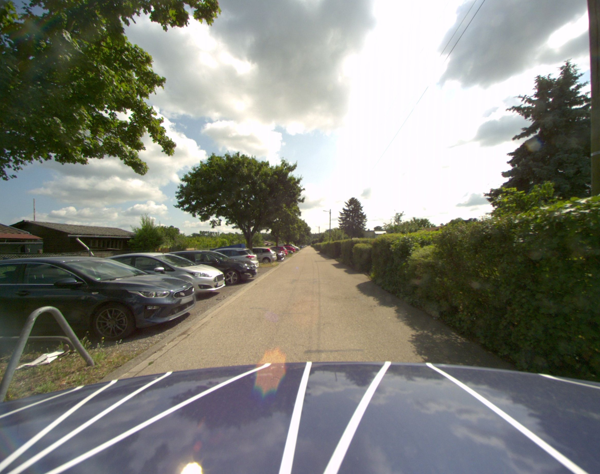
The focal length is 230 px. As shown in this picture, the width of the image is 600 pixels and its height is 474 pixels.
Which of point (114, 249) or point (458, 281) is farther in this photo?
point (114, 249)

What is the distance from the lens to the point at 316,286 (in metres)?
8.98

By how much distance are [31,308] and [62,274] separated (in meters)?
0.64

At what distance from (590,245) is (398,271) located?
4.80m

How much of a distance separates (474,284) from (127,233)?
19.3m

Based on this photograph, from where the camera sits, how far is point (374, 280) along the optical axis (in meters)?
8.89

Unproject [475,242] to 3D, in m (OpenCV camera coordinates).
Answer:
(2.51, 0.08, 3.22)

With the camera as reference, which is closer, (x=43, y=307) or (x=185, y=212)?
(x=43, y=307)

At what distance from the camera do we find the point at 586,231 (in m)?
1.92

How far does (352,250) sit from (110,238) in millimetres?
14251

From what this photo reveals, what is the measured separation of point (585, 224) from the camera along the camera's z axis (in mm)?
2021

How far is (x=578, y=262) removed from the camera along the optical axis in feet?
6.79

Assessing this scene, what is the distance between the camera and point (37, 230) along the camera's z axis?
11976 mm

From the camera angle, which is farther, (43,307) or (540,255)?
(43,307)

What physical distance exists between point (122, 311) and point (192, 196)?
13.5 m

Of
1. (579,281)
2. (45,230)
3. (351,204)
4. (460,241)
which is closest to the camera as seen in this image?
(579,281)

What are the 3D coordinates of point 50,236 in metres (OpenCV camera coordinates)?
(-12.09, 0.01, 11.90)

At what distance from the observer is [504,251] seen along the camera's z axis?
274 centimetres

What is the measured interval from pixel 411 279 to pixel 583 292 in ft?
11.6

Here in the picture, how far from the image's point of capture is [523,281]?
246cm

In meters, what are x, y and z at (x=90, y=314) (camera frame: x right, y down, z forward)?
(-3.43, 1.27, 3.95)

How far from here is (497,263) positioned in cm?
276

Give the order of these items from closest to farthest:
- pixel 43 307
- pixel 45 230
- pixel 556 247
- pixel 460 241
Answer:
pixel 556 247, pixel 460 241, pixel 43 307, pixel 45 230
